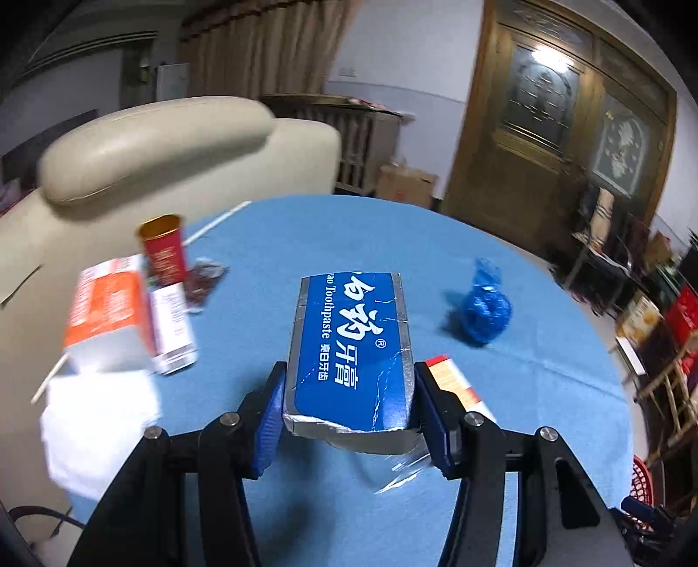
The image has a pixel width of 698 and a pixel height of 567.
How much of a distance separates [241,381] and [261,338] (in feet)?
0.183

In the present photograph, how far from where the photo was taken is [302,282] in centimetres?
13.7

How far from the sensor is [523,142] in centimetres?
167.6

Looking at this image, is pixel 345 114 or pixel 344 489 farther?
pixel 345 114

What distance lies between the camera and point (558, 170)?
1.631 metres

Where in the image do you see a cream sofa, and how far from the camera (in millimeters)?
(152, 144), 275 millimeters

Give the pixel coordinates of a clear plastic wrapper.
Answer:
(402,467)

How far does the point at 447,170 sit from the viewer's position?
2.133m

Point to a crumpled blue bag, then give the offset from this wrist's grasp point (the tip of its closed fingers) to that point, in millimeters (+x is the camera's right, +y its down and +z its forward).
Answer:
(484,309), offset (156, -23, 146)

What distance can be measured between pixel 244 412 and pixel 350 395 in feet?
0.132

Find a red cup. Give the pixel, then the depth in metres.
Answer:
[163,251], 0.270 metres

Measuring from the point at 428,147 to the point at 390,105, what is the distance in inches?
21.26

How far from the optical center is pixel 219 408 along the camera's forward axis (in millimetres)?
203

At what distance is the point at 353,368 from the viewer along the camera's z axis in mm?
105

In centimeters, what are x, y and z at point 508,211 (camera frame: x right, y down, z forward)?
(151.3, -82.9, 211.0)

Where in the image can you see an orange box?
(107, 314)

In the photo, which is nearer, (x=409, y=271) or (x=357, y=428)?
(x=357, y=428)

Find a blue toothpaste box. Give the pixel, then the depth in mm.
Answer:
(349, 349), 111 mm

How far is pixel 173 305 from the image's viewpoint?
0.259m

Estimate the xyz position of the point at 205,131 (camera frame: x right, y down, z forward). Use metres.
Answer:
(-0.249, -0.292, 0.352)

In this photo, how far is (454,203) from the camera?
2292 mm

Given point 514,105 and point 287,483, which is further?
point 514,105

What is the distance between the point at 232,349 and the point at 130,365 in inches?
4.32
